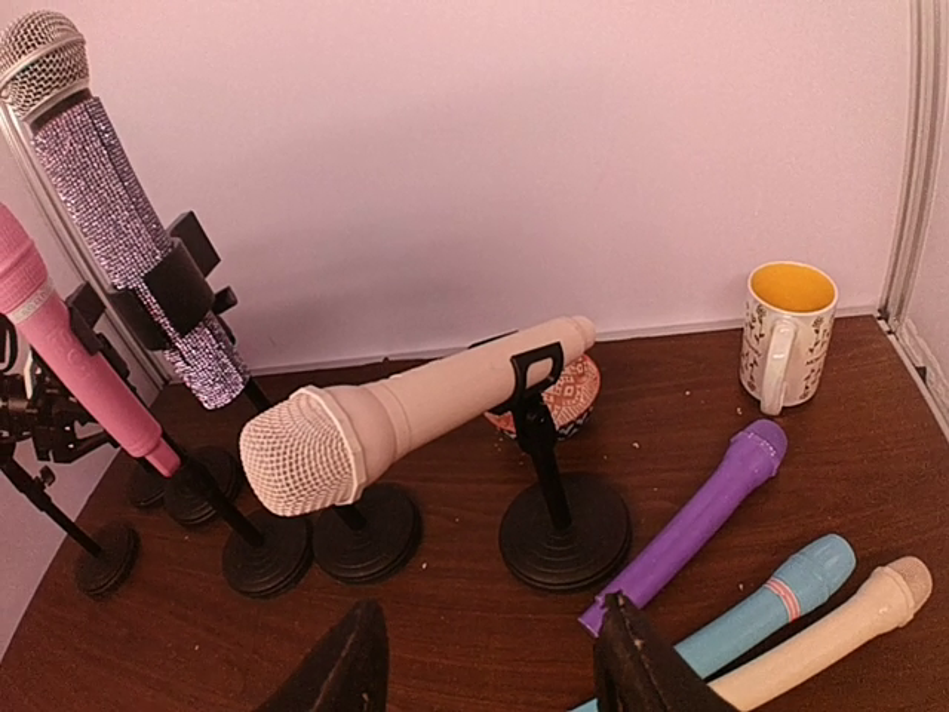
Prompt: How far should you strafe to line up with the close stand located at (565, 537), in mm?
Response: right: 65

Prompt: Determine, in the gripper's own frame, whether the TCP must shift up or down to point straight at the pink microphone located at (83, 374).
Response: down

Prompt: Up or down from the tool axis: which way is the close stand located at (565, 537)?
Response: down

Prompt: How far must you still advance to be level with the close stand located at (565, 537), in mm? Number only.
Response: 229

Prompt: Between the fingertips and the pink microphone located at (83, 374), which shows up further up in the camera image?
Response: the pink microphone located at (83, 374)

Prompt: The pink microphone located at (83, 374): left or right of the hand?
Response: left

